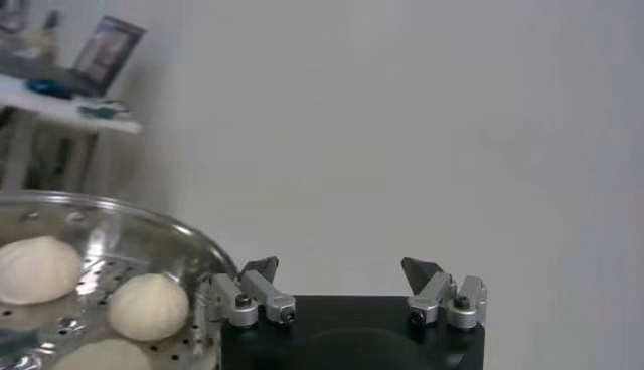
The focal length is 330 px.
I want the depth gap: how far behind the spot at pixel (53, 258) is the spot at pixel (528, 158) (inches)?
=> 2.2 inches.
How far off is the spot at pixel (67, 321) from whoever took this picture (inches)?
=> 12.3 inches.
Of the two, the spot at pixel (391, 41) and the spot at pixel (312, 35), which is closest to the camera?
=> The spot at pixel (391, 41).
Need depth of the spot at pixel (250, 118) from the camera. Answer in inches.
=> 29.2 inches.
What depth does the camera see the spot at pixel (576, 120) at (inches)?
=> 14.1 inches.
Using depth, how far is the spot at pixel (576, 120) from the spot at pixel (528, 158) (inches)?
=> 2.4 inches.
